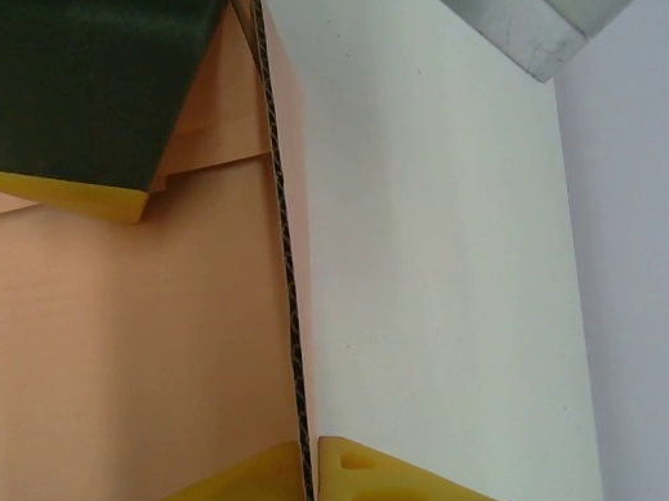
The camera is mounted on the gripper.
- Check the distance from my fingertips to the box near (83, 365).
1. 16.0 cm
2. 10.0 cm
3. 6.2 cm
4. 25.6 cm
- 3. 6.2 cm
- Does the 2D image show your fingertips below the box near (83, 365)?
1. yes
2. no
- 1. yes
